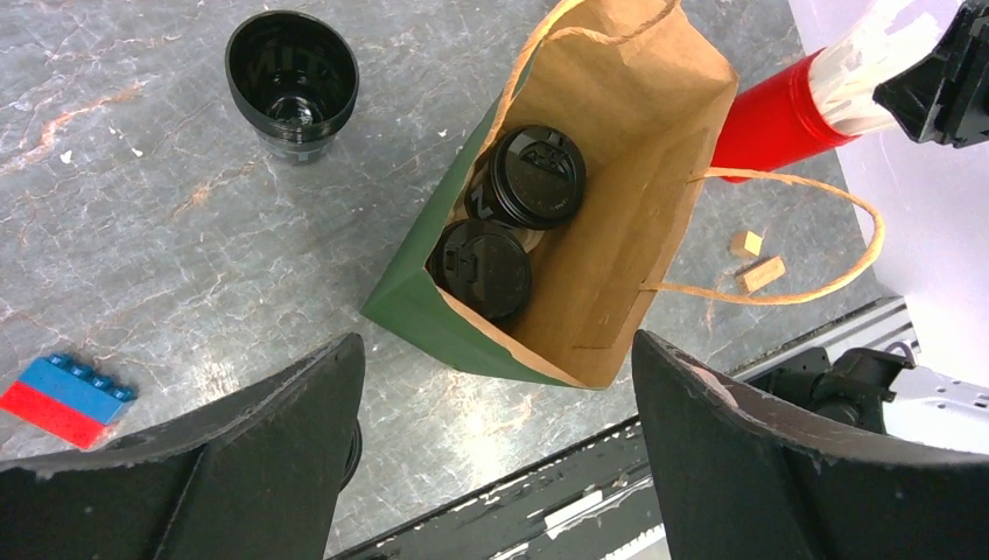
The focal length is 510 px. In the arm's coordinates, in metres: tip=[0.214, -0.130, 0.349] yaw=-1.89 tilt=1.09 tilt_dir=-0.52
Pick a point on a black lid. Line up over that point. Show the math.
Black lid: pixel (537, 169)
Spot straight below the gripper: (368, 362)
Error right in the picture ≈ 0.117 m
Error up in the picture ≈ 0.156 m
Picture right, in the arm's axes = (cos(yaw), sin(yaw)) = (cos(-1.89), sin(-1.89)) = (-0.314, -0.949)
Picture up, in the arm's axes = (-sin(yaw), cos(yaw)) = (0.949, -0.314)
Move = error right * picture right + error up * picture up = 0.117 * (-0.314, -0.949) + 0.156 * (0.949, -0.314) = (0.111, -0.160) m
New position = tip + move = (0.214, -0.130) + (0.111, -0.160) = (0.325, -0.290) m
Length of the move = sqrt(0.111^2 + (-0.160)^2) = 0.195 m
Lined up before moving (within 0.02 m)? 0.195 >= 0.02, so no
